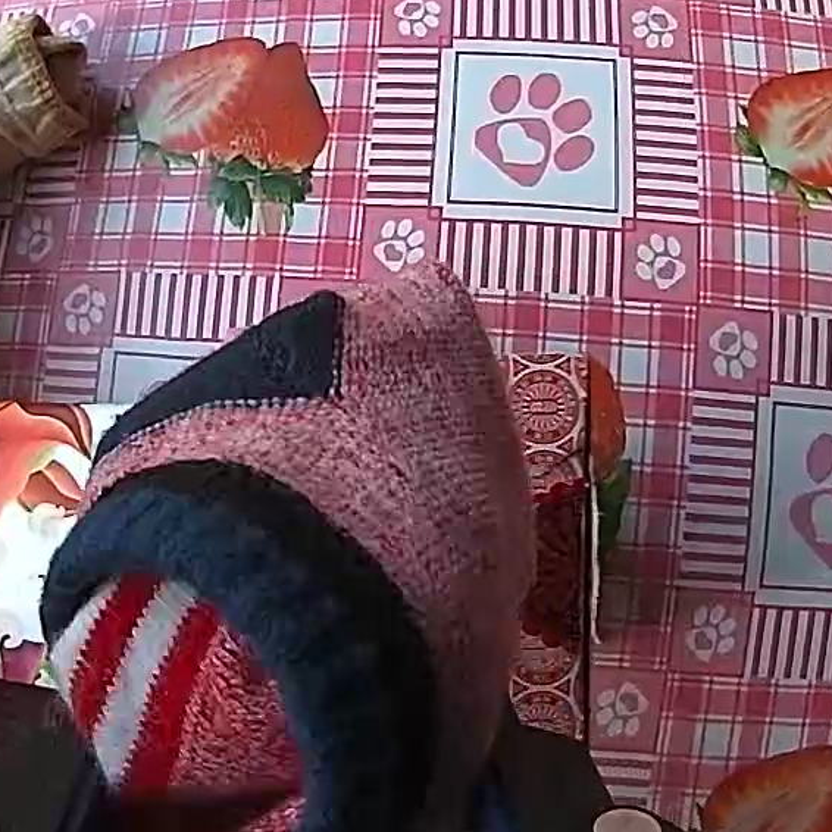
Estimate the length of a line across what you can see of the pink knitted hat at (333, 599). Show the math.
Physical span ≈ 5.0 cm
Edge pixels: (55, 667), (530, 551)
Span in the image = sqrt((530 - 55)^2 + (667 - 551)^2) = 489 px
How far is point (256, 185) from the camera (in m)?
0.334
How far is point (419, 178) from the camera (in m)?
0.320
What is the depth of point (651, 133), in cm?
30.2
